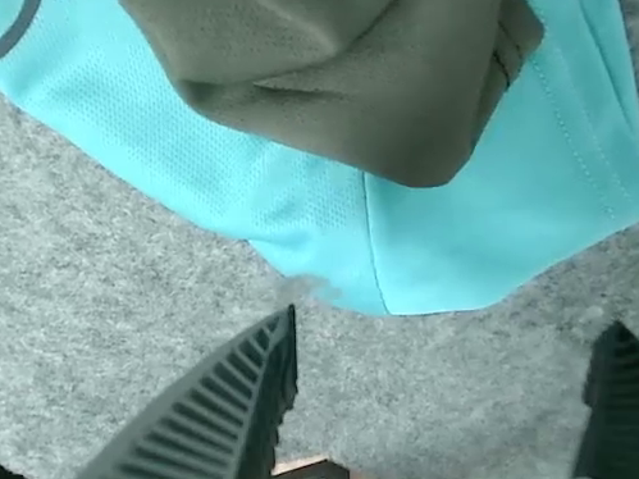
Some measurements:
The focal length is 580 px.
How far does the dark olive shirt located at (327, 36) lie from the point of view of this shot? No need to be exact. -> roughly 11 cm
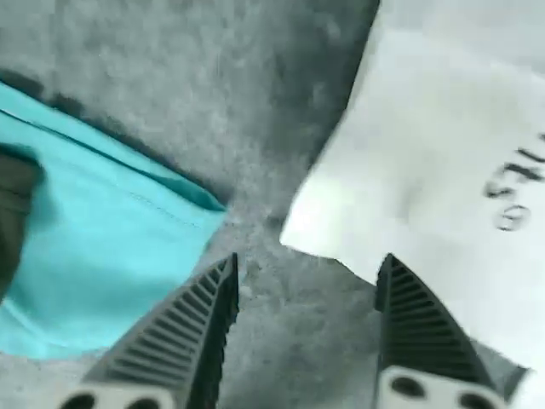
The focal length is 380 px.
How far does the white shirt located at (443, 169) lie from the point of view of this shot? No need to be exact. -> roughly 15 cm
